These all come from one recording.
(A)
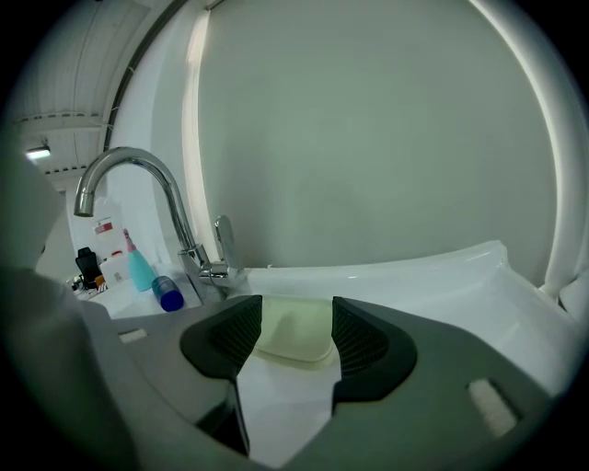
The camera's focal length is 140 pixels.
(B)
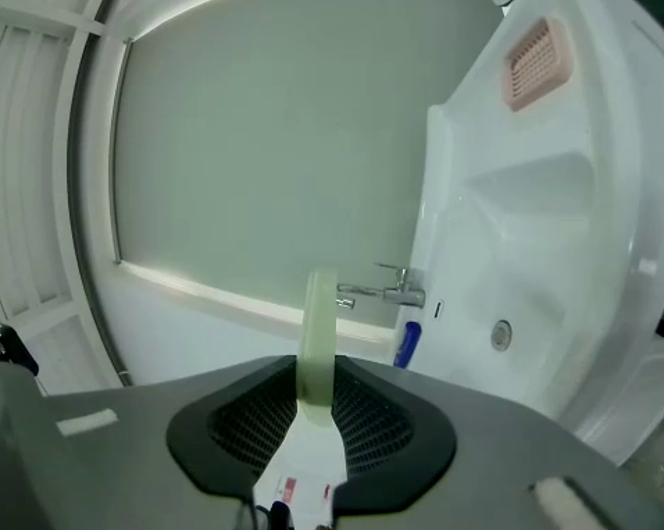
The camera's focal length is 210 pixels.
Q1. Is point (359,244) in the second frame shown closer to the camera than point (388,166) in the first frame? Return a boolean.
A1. False

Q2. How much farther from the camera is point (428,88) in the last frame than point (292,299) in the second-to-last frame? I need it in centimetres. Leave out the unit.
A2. 37.1

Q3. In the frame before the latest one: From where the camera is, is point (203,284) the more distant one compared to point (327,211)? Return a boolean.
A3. False

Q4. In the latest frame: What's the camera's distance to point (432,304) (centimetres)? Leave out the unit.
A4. 48.7

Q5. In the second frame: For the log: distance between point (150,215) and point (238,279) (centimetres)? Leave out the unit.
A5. 66.3

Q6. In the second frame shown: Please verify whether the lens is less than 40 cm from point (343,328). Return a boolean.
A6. False

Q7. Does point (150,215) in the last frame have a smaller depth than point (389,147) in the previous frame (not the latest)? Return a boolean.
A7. False

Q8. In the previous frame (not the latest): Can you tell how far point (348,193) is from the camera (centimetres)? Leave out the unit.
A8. 30.3

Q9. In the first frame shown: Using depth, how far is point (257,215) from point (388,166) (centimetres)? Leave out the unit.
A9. 36.0

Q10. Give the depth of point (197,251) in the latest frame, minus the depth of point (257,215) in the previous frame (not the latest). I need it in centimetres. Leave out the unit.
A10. 50.6

